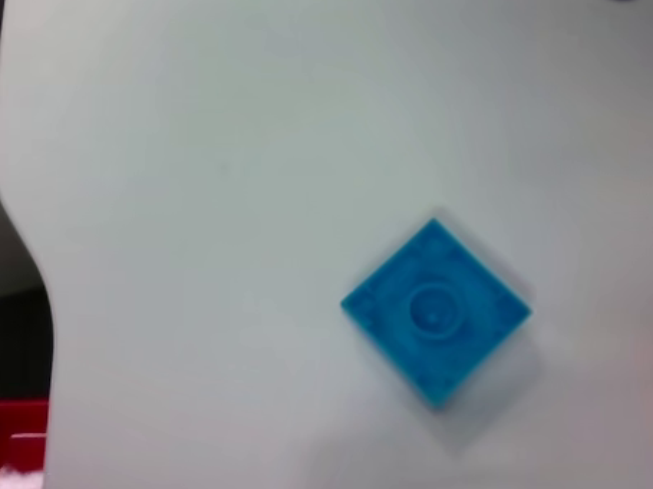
Prompt: Looking at this photo, what's the depth of the blue square block @ (435, 310) in mm?
Response: ~204mm

Prompt: Quick check: the blue square block @ (435, 310) wider than 50mm? (yes/no)
Response: no

